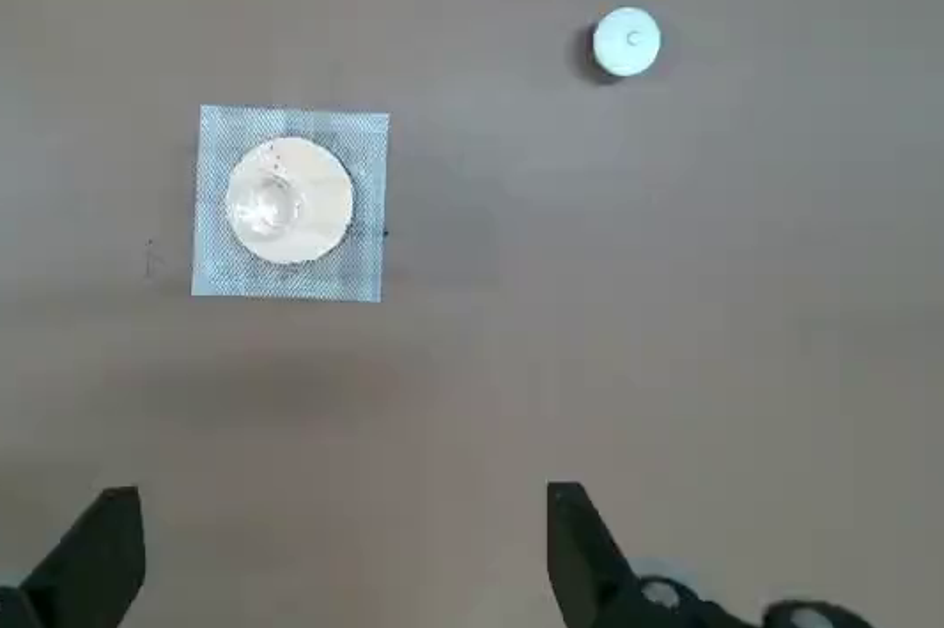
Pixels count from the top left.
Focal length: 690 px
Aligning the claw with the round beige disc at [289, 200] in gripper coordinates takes 2.2in left and 2.0in up.
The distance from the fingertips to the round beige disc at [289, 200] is 12.1in.
